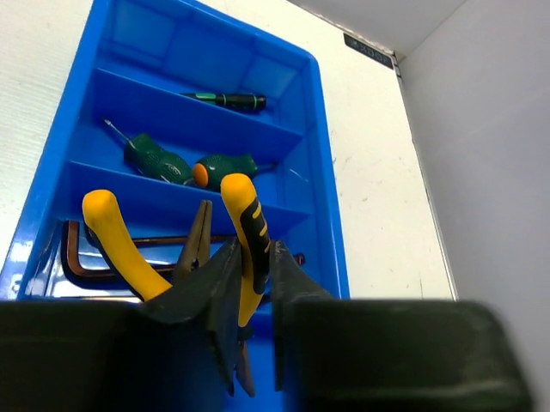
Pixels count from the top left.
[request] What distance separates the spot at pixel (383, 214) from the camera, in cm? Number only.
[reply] 41.9
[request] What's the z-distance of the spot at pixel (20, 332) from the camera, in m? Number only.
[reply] 0.033
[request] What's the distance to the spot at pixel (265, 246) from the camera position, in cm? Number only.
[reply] 13.5
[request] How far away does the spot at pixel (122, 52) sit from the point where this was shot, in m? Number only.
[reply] 0.319
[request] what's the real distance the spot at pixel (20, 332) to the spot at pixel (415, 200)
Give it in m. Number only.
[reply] 0.487
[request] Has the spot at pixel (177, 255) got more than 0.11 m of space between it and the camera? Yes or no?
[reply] Yes.
